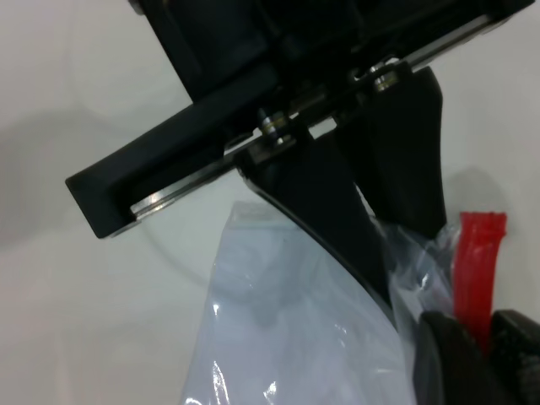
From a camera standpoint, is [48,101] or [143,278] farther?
[48,101]

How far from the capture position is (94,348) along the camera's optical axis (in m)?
0.312

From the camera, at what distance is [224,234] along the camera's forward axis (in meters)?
0.315

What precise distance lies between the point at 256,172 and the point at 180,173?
2.0cm

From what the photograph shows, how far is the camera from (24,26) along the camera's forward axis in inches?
18.28

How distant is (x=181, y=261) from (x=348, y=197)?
19.3cm

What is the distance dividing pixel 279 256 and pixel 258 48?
18.9 centimetres

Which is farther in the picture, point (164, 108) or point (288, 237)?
point (164, 108)

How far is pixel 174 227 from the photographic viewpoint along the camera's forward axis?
0.329 m

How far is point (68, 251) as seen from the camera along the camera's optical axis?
0.349 metres

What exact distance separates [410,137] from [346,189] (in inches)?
1.03

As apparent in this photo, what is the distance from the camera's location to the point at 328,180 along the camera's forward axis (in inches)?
5.58

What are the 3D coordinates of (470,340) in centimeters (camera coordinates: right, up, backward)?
(4.3, -2.8, -10.9)

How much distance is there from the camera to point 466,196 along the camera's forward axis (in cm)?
27.8

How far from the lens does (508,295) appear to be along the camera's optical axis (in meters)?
0.252

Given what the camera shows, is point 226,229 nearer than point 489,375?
No

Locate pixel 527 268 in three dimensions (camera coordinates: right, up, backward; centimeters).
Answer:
(12.9, -3.0, -25.4)
